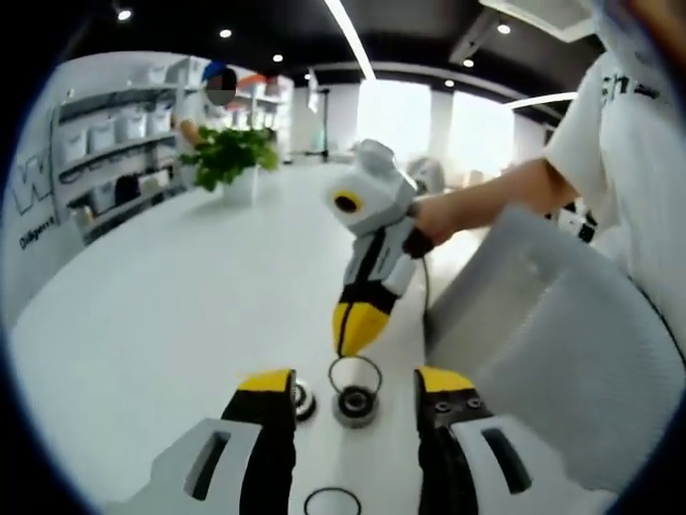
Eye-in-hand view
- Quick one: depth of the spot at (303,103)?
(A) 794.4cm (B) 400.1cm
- (B) 400.1cm
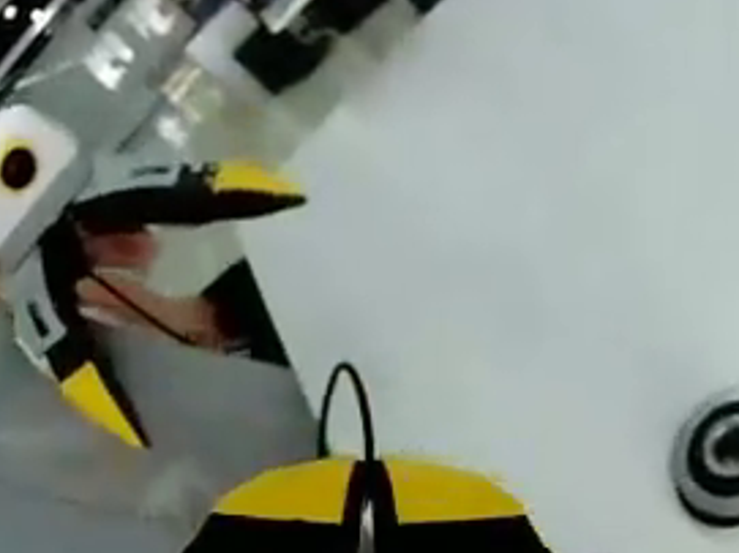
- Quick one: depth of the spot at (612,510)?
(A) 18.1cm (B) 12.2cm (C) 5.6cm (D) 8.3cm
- (A) 18.1cm
